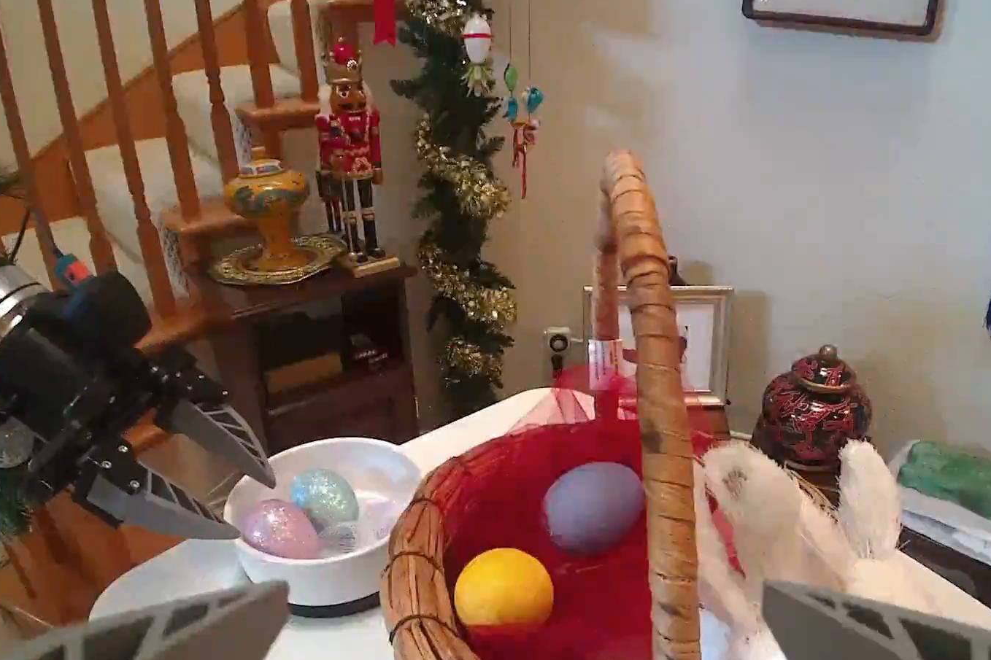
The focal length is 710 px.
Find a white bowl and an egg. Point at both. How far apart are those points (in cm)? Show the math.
White bowl: at (379, 474), depth ≈ 53.4 cm
Egg: at (503, 589), depth ≈ 28.5 cm
Gap in the image plane ≈ 10.3 cm
Depth gap = 53.4 - 28.5 = 24.9 cm
Distance = sqrt(gap in the image plane^2 + depth gap^2) = sqrt(10.3^2 + 24.9^2) = 26.9 cm
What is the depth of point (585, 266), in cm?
167.3
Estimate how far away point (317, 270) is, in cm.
125.0
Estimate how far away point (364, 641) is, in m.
0.432
